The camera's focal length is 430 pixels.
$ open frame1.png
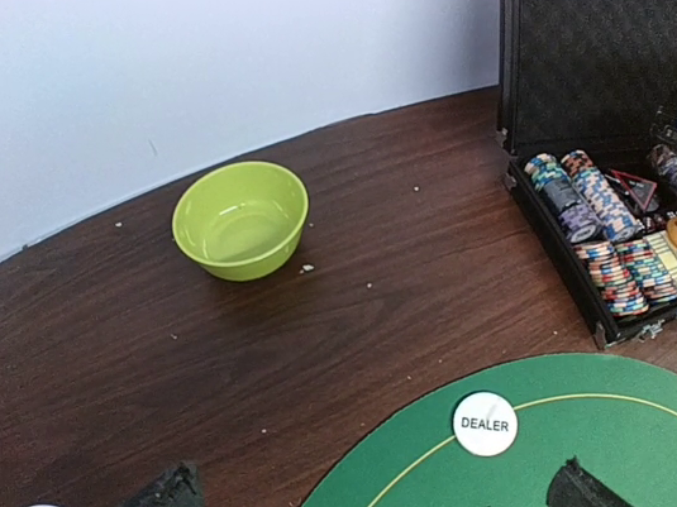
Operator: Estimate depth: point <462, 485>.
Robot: about 24.8 centimeters
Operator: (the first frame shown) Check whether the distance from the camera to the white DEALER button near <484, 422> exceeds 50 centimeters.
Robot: no
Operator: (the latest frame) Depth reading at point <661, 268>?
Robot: about 29.8 centimeters
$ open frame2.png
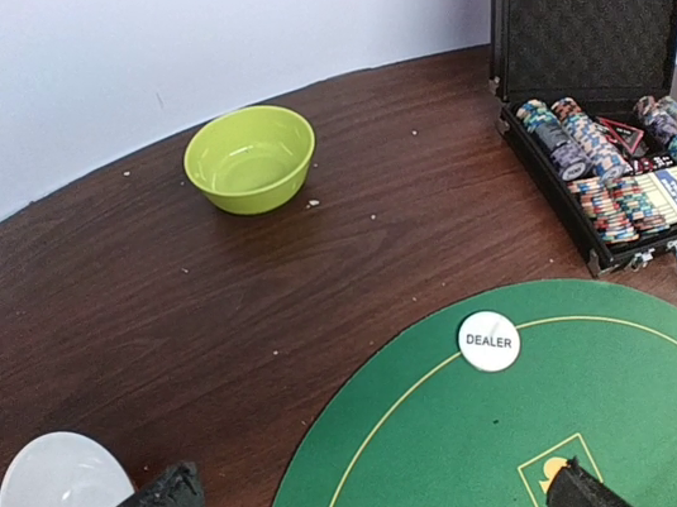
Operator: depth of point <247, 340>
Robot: about 30.9 centimeters
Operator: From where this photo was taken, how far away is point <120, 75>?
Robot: about 38.5 centimeters
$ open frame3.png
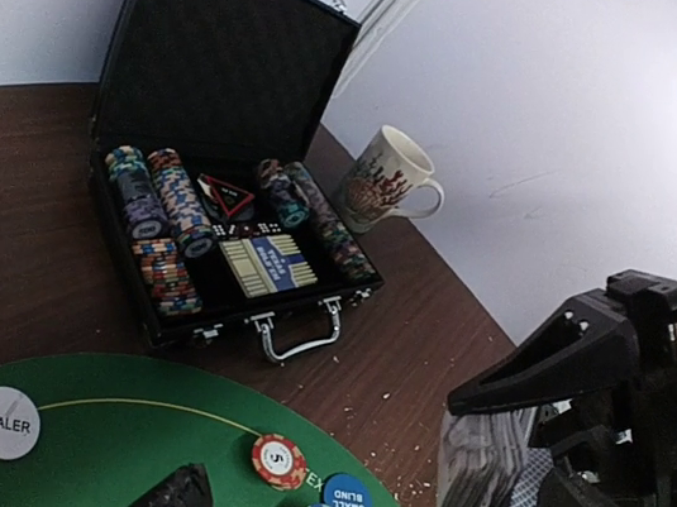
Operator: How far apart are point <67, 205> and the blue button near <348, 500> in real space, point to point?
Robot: about 35.4 centimeters
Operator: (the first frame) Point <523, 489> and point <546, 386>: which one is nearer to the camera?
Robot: point <523, 489>
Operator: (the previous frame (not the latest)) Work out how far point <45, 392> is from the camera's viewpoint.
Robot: about 28.7 centimeters
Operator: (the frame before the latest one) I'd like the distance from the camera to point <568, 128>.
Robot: about 38.5 centimeters
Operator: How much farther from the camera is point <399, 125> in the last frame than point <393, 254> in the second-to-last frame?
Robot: 46.1 centimeters
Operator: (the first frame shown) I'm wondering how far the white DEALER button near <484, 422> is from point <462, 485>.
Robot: about 4.7 centimeters
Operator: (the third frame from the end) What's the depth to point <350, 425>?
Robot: about 28.2 centimeters
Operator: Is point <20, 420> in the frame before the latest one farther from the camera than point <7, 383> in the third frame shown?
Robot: yes
